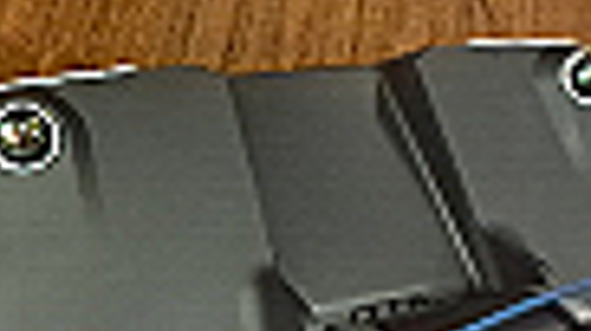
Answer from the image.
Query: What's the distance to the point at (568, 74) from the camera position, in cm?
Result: 63
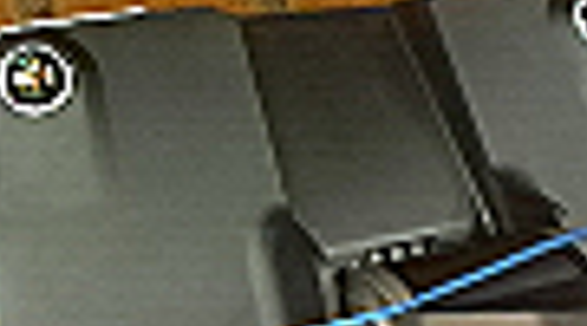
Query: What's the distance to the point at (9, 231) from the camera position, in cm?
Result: 39
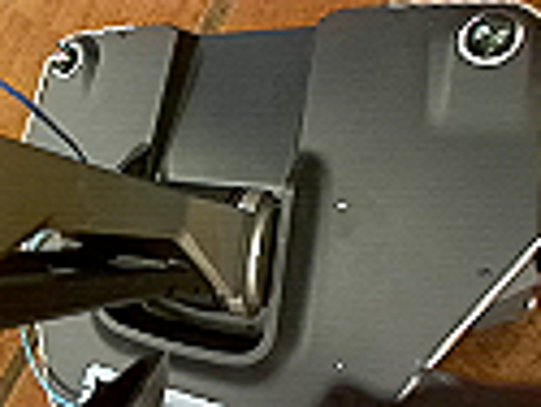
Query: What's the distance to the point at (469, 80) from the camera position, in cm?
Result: 40
